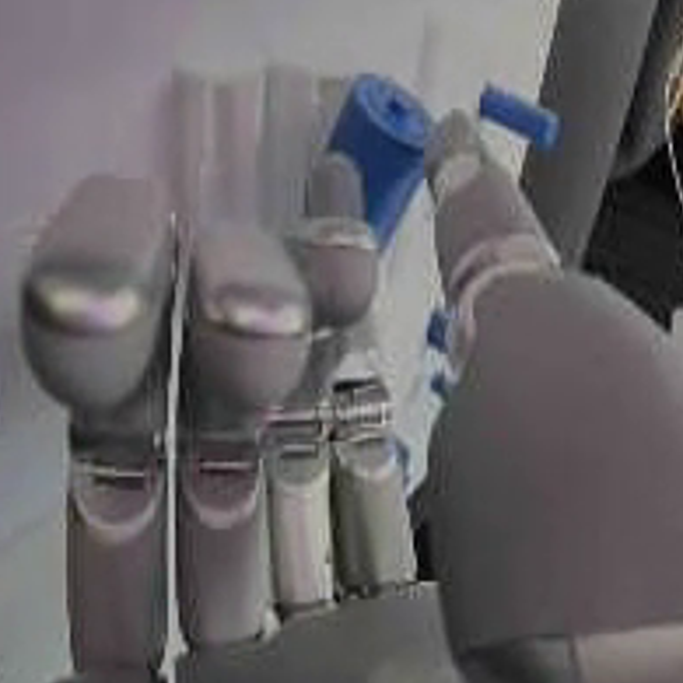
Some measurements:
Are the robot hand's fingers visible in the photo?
Yes, they are.
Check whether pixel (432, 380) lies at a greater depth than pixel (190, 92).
Yes
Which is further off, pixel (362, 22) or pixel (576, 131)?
That would be pixel (576, 131).
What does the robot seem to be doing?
Grasping or handling a blue cylindrical object
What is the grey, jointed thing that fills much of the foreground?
It is a robotic hand with several fingers and a thumb.
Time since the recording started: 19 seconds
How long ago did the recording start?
19 seconds ago
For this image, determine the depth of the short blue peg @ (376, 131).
14.1 cm or so.
